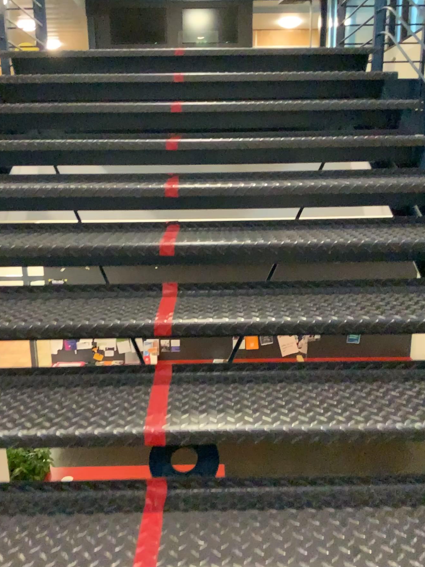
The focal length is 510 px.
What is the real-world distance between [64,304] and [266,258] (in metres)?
0.69

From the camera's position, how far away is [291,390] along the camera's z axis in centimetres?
137

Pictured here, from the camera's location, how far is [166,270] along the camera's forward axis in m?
1.76

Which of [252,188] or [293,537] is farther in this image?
[252,188]

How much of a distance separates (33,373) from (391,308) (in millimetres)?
1083

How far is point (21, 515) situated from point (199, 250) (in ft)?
3.05

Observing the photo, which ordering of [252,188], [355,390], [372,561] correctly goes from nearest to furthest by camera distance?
[372,561] < [355,390] < [252,188]

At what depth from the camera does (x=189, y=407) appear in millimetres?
1286

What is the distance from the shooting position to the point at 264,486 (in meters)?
1.22

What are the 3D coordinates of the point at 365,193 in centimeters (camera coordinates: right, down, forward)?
(62, -37, 208)

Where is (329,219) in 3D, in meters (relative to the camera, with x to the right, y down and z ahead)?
(0.45, -0.25, 1.97)

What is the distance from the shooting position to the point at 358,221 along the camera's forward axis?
1.93 metres

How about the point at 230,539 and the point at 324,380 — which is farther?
the point at 324,380

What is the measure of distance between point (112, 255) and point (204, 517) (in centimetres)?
90

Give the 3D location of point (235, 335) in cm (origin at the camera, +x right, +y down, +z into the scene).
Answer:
(7, 15, 145)

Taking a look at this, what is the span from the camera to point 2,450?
1.20 metres

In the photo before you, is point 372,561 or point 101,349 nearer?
point 372,561

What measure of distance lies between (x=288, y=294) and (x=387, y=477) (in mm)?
626

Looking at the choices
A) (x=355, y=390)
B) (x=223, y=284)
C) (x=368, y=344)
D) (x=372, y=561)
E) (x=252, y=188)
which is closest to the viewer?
(x=372, y=561)

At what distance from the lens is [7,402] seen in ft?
4.33

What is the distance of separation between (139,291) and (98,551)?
839 mm

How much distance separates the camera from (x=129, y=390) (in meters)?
1.39

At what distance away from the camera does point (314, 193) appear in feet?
6.89
